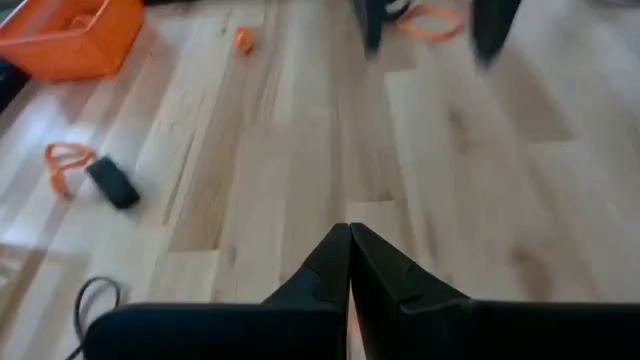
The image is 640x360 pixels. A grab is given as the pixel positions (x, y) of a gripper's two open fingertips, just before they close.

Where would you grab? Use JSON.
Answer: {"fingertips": [[228, 43], [261, 39]]}

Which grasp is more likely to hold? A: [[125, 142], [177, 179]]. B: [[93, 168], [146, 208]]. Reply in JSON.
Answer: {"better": "B", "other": "misses"}

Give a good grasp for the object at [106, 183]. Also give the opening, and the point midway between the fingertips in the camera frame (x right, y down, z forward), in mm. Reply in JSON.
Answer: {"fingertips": [[94, 204], [141, 171]], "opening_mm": 42, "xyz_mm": [-164, 4, 259]}

